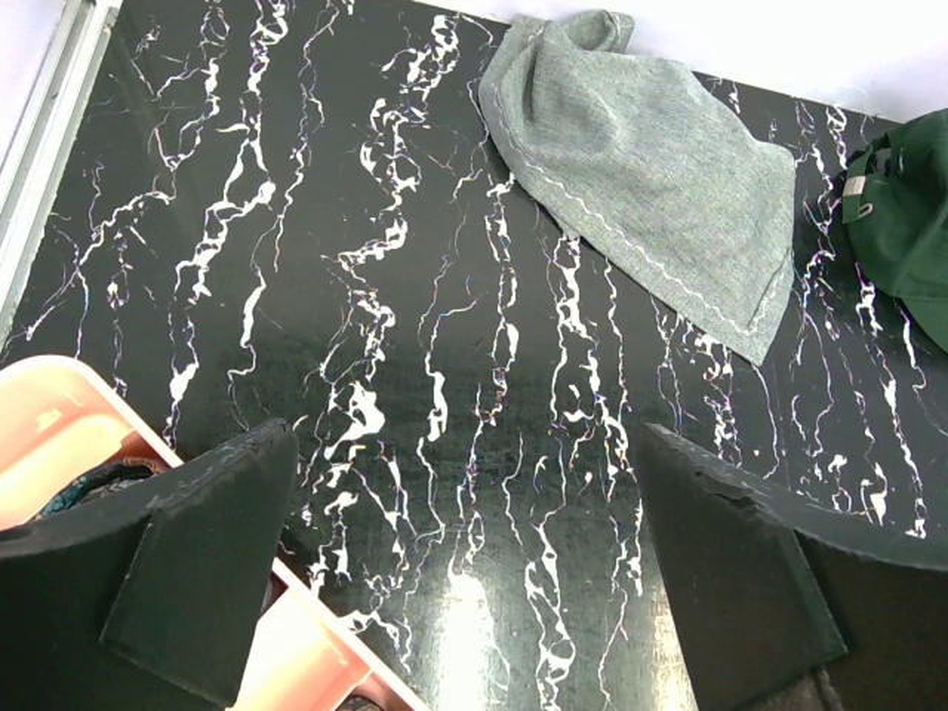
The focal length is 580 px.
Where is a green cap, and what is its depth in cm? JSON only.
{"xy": [896, 206], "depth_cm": 55.8}
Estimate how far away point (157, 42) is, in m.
0.474
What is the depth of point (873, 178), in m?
0.584
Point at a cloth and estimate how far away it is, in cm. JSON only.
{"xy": [643, 166], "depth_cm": 47.8}
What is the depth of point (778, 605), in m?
0.079
